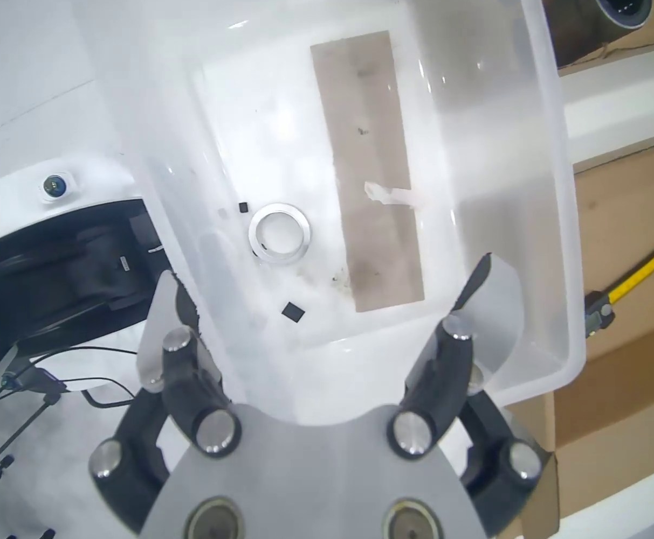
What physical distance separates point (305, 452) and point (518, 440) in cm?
5.9

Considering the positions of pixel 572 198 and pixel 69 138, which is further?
pixel 69 138

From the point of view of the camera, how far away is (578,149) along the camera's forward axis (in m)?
0.203

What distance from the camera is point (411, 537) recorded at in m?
0.046

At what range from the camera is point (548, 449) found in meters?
0.203

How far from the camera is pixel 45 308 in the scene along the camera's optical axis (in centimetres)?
56.4

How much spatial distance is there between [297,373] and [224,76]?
0.256 m

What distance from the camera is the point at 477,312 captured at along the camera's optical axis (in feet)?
0.289

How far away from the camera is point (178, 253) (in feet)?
0.393

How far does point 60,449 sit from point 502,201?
1.868 m

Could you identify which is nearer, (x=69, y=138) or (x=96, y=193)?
(x=96, y=193)

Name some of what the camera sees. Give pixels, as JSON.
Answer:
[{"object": "metal ring", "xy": [280, 233]}]

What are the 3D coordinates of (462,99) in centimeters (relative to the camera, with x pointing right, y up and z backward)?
(9.1, 11.3, -16.5)

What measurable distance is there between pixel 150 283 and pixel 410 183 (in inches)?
30.06

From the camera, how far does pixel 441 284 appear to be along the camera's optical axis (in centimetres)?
22.9

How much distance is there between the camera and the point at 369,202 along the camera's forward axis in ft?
0.680

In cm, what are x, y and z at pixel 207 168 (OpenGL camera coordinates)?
(-9.4, 7.9, -19.5)

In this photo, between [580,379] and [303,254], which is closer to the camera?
[303,254]
